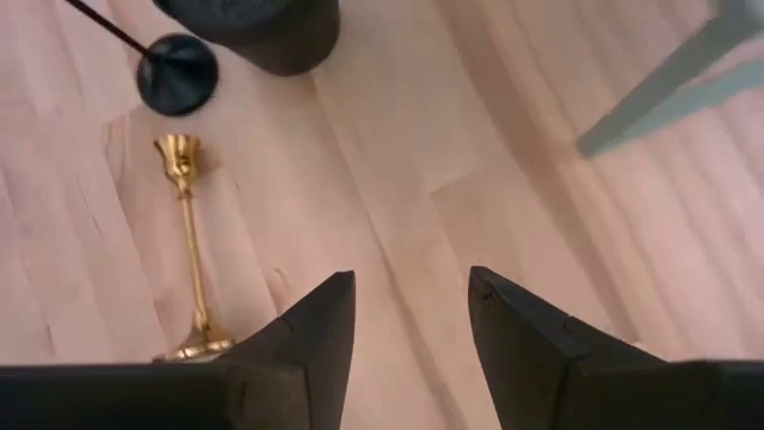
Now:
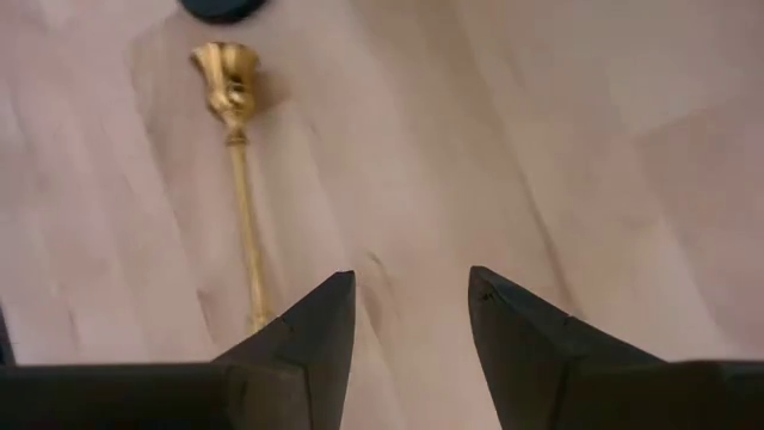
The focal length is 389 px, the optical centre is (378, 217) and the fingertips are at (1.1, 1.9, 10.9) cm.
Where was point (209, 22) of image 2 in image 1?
[164, 114]
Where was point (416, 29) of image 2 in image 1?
[303, 122]
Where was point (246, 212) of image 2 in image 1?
[192, 244]
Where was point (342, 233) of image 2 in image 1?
[257, 256]
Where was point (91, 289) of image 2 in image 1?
[66, 306]
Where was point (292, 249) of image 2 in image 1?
[224, 268]
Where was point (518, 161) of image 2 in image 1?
[365, 206]
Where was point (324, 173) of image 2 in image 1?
[245, 215]
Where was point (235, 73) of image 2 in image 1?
[184, 154]
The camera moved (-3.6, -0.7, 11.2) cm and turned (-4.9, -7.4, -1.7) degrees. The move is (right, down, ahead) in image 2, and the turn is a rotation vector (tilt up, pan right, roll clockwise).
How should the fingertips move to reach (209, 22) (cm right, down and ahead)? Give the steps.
Same point in image 1: (164, 114)
Lens distortion: small
Corrected for the turn = (164, 114) rotated by (4.9, 7.4, 1.7) degrees = (224, 79)
Parallax in y = 79 - 22 = 57 px
Pixels from centre = 79 - 217 = -138 px
Depth = (focal length * move down - pixels from centre * move ahead) / parallax = (389 * (-0.7) - (-138) * 11.2) / 57 = (-272.3 - (-1545.6)) / 57 = 1273.3 / 57 = 22.3 cm
Right of the camera ≈ -9.8 cm
Down from the camera ≈ -11.3 cm
Offset = (right, down, depth) - fingertips = (-9.8, -11.3, 22.3) - (1.1, 1.9, 10.9) = (-10.9, -13.2, 11.4) cm
Would the fingertips close on that exact spot? no
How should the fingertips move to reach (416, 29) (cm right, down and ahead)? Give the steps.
Same point in image 1: (303, 122)
Lens distortion: small
Corrected for the turn = (303, 122) rotated by (4.9, 7.4, 1.7) degrees = (356, 86)
Parallax in x = 356 - 416 = -60 px
Pixels from centre = 356 - 378 = -22 px
Depth = (focal length * move right - pixels from centre * move ahead) / parallax = (389 * (-3.6) - (-22) * 11.2) / (-60) = (-1400.4 - (-246.4)) / (-60) = -1154 / (-60) = 19.2 cm
Right of the camera = (x - centre x) * depth / focal length = (416 - 378) * 19.2 / 389 = 1.9 cm
Down from the camera = (y - centre y) * depth / focal length = (29 - 217) * 19.2 / 389 = -9.3 cm
Offset = (right, down, depth) - fingertips = (1.9, -9.3, 19.2) - (1.1, 1.9, 10.9) = (0.8, -11.2, 8.3) cm
Would the fingertips close on that exact spot? no
